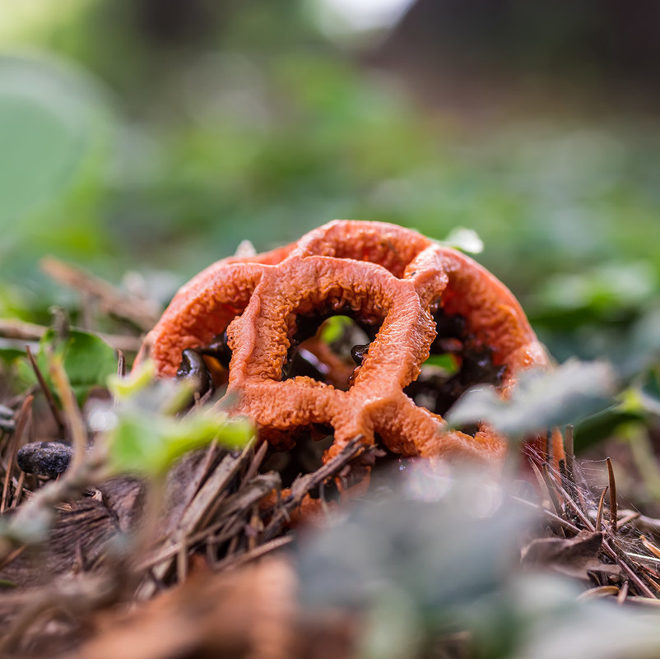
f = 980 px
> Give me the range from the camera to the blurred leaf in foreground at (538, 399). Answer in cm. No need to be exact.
18 centimeters
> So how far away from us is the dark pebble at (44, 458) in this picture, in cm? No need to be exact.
22 centimeters
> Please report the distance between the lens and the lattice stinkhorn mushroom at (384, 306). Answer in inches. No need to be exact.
9 inches
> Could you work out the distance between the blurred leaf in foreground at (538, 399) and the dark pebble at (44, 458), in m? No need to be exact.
0.11 meters
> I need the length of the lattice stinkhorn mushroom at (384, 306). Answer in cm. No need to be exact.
9 centimeters
